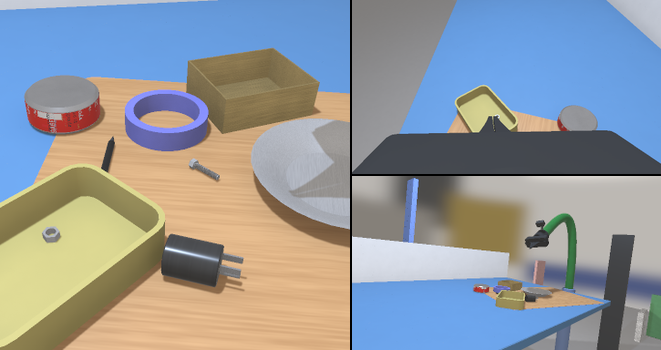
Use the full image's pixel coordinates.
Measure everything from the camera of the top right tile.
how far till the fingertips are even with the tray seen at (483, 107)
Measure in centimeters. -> roughly 30.2 cm
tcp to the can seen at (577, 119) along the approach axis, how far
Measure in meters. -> roughly 0.202 m
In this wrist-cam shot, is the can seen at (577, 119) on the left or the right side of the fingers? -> right
